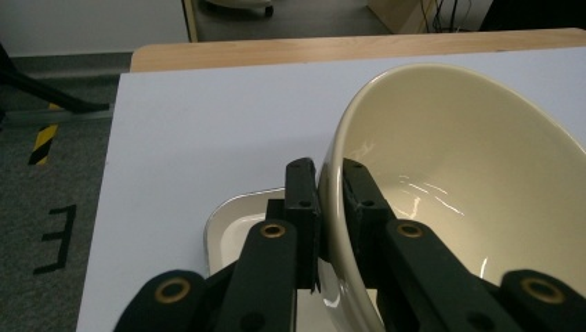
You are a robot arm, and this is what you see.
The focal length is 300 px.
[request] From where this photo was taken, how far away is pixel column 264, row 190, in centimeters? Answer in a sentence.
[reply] I'd estimate 23.6 cm.
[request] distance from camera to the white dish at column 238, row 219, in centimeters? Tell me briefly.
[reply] 21.4 cm.
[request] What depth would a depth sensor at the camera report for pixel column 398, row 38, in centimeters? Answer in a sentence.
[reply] I'd say 47.2 cm.
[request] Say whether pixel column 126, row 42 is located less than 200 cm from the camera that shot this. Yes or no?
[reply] Yes.
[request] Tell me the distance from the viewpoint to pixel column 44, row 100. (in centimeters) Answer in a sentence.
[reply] It's 107.3 cm away.
